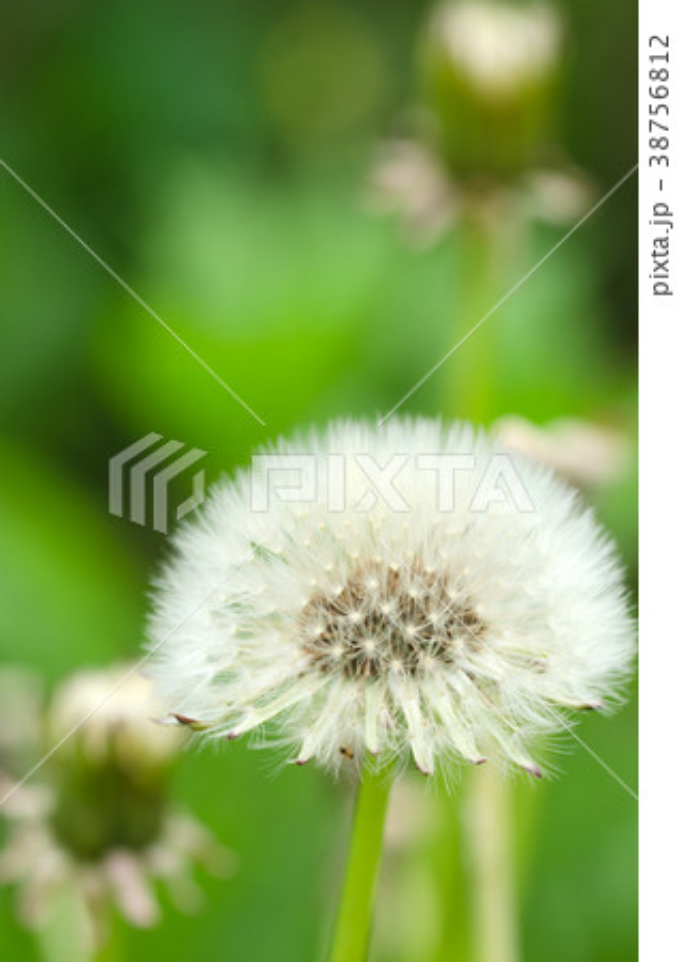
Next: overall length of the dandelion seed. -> close to 44 millimeters
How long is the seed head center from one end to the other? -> 16 millimeters or so.
